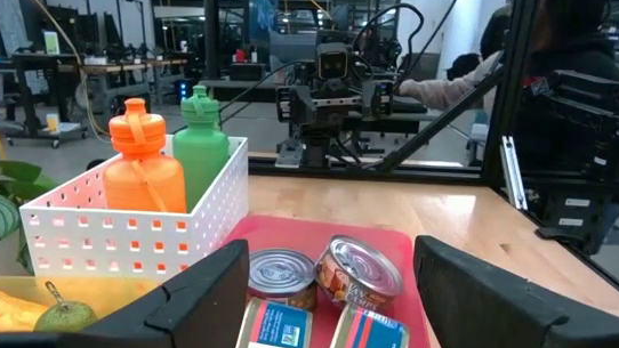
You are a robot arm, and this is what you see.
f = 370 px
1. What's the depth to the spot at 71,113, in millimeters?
4200 mm
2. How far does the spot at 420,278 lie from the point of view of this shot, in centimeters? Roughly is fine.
10 cm
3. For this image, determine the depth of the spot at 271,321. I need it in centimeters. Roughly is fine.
22 cm
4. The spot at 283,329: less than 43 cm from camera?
Yes
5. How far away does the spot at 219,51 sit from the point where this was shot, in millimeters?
1257 mm
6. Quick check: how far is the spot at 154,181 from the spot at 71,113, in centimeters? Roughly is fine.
474 cm
